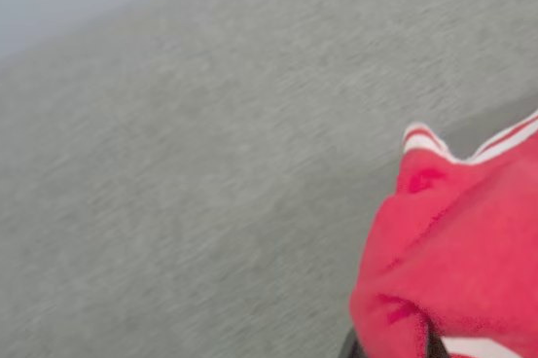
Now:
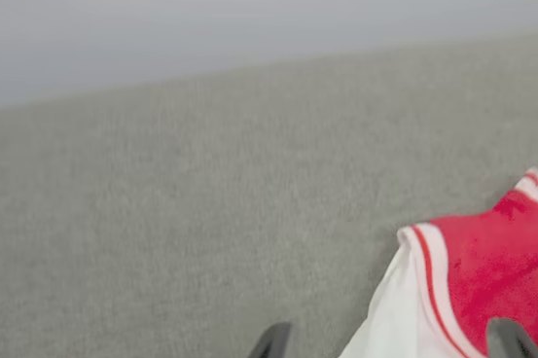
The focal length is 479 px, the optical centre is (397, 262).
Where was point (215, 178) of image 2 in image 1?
[10, 239]
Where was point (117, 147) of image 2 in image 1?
out of view
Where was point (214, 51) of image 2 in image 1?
[38, 18]
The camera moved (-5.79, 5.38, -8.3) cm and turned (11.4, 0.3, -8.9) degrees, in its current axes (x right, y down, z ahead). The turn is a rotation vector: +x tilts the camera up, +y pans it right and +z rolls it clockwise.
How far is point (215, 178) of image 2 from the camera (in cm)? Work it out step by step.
In image 1: (10, 239)
Lens distortion: too large to triangulate
Estimated depth ≈ 28.1 cm
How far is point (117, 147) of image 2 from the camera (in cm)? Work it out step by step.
In image 1: out of view, so can't triangulate
Estimated depth ≈ 29.0 cm
